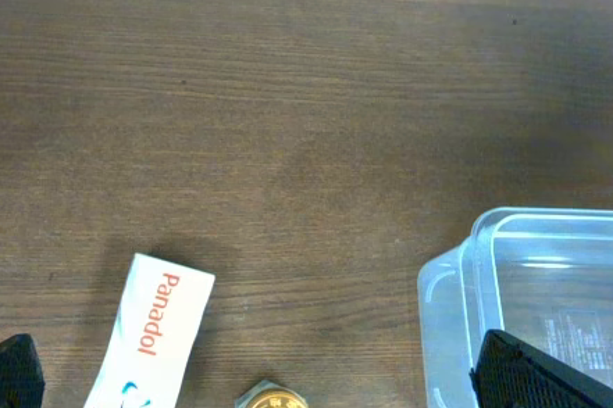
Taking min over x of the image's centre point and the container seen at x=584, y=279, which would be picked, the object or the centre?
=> The centre
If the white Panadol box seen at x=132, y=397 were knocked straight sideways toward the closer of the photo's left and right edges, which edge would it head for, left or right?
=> Left
